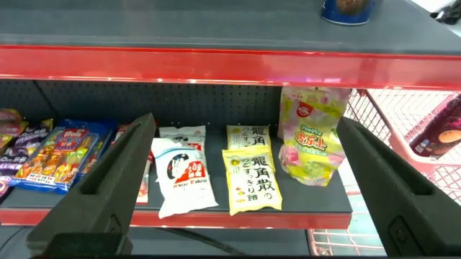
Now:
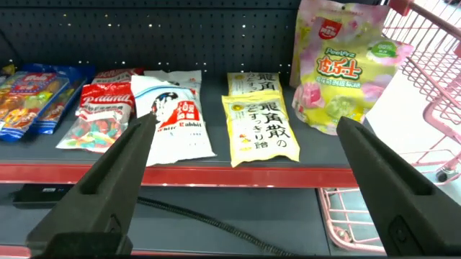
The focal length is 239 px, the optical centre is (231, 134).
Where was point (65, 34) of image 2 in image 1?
[94, 97]
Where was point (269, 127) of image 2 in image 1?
[258, 181]
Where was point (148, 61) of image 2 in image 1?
[161, 116]
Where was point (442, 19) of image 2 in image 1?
[382, 110]
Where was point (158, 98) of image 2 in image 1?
[173, 158]
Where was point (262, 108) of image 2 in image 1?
[254, 163]
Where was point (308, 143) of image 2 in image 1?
[290, 193]
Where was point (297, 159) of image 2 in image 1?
[280, 208]
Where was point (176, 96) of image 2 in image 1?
[187, 157]
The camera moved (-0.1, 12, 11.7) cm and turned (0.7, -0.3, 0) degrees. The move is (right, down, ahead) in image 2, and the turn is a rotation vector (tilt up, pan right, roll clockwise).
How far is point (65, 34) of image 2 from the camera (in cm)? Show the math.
In image 1: (94, 97)
Lens distortion: small
With the camera's turn undone = (94, 97) rotated by (-0.7, 0.3, 0) degrees = (96, 100)
Disparity in y = 100 - 34 = 66 px
Pixels from centre = 100 - 134 = -34 px
Depth = (focal length * move down - pixels from centre * move ahead) / disparity = (239 * 12 - (-34) * 11.7) / 66 = (2868 - (-397.8)) / 66 = 3265.8 / 66 = 49.5 cm
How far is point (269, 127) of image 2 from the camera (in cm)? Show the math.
In image 1: (258, 181)
Lens distortion: small
With the camera's turn undone = (258, 181) rotated by (-0.7, 0.3, 0) degrees = (259, 184)
Disparity in y = 184 - 127 = 57 px
Pixels from centre = 184 - 134 = 50 px
Depth = (focal length * move down - pixels from centre * move ahead) / disparity = (239 * 12 - 50 * 11.7) / 57 = (2868 - 585) / 57 = 2283 / 57 = 40.1 cm
